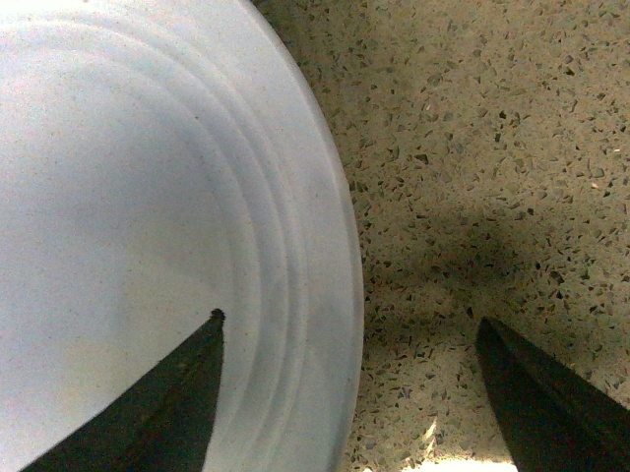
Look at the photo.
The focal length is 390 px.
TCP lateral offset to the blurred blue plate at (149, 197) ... left 5.9 cm
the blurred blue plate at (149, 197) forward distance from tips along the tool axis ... 3.4 cm
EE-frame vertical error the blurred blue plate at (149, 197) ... up 2.2 cm
